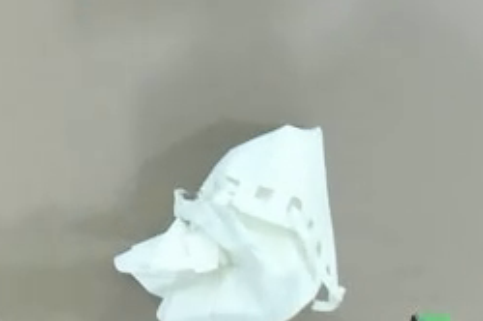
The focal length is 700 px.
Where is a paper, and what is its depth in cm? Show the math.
Pixel: (242, 260)
Edges: (138, 278), (329, 211)
Span in the image = √((329 − 138)² + (278 − 211)²) = 202 px
Physical span ≈ 5.3 cm
Distance = focal length × physical span / span in the image = 700 × 5.3 / 202 = 18.4 cm
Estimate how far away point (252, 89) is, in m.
0.18
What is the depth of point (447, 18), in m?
0.18
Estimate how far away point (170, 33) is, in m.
0.18
